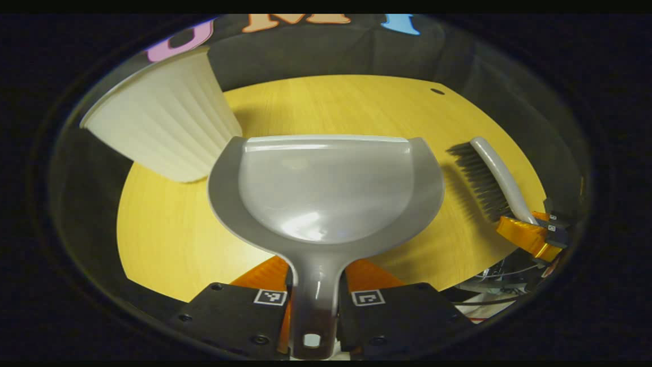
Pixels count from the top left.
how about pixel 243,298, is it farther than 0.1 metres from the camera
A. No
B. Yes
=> A. No
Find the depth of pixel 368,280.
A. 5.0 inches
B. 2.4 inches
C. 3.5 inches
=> C. 3.5 inches
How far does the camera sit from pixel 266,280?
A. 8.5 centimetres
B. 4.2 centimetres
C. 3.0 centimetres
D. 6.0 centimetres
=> A. 8.5 centimetres
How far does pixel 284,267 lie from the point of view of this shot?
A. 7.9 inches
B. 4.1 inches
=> B. 4.1 inches
